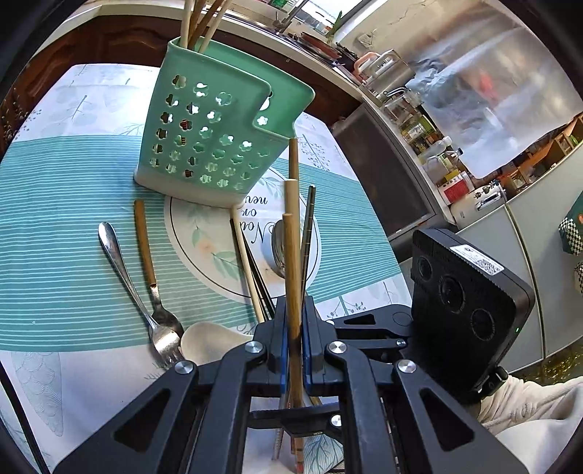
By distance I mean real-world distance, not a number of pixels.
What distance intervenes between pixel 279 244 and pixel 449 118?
1.14 metres

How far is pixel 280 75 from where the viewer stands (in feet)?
0.52

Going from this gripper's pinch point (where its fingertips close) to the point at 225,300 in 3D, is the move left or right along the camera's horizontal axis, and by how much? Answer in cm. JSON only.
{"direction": "left", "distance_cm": 5.7}

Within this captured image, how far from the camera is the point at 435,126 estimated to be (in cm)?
81.9

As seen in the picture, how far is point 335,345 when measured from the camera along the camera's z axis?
3.12 inches

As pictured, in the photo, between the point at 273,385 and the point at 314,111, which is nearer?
the point at 273,385

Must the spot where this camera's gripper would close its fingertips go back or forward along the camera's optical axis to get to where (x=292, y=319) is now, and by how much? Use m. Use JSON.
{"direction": "back", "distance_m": 0.036}

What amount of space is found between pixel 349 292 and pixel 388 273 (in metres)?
0.14

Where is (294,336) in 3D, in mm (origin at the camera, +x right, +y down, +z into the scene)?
(2, 39, 94)

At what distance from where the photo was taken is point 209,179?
0.19 meters

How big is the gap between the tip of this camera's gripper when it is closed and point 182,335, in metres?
0.09

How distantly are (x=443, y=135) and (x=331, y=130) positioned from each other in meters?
0.57

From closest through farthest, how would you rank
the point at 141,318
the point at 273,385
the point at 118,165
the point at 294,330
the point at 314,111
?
the point at 273,385, the point at 294,330, the point at 141,318, the point at 118,165, the point at 314,111

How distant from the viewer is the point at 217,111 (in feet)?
0.43

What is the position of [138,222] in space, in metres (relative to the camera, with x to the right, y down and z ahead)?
(-0.131, -0.022, 0.162)

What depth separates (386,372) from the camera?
0.218ft

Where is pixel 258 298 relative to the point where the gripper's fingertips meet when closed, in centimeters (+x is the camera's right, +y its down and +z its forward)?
(-2.9, 1.3, 7.7)

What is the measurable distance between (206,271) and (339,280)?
17.6 cm

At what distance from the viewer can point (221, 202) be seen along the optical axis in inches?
8.90

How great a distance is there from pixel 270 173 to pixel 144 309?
0.24 meters

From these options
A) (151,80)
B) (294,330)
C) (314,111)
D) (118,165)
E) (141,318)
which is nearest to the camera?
(294,330)

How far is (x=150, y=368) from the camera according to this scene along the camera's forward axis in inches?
4.96

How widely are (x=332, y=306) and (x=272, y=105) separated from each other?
235mm

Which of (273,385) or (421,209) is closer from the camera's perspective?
(273,385)

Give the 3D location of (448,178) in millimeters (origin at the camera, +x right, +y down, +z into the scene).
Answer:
(655, -285, 727)

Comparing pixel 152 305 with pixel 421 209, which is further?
pixel 421 209

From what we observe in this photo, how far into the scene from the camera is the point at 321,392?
0.07m
